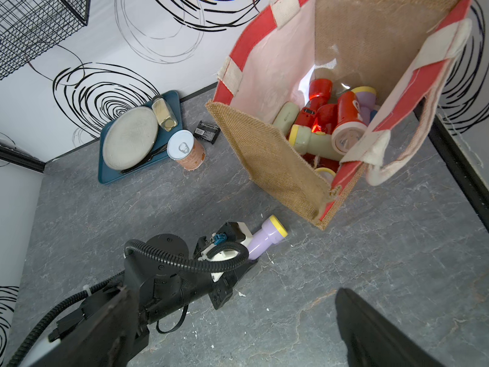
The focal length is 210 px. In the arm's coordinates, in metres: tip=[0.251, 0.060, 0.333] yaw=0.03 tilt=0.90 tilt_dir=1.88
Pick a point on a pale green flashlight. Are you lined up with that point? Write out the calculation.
Pale green flashlight: at (312, 141)
Where the gripper would land, going straight down: (295, 281)
Gap right in the image ≈ 0.055 m
Gap up in the image ≈ 0.199 m
Image right, in the arm's axes = (cos(yaw), sin(yaw)) = (cos(0.03), sin(0.03)) = (1.000, 0.030)
Image up, in the arm's axes = (-sin(yaw), cos(yaw)) = (-0.030, 1.000)
Move = gap right × image right + gap up × image up = 0.055 × (1.000, 0.030) + 0.199 × (-0.030, 1.000) = (0.049, 0.201) m
Target = tip + move = (0.251, 0.060) + (0.049, 0.201) = (0.300, 0.261) m
Distance to move = √(0.049² + 0.201²) = 0.207 m
Lined up (within 0.02 m)? 0.207 ≥ 0.02, so no
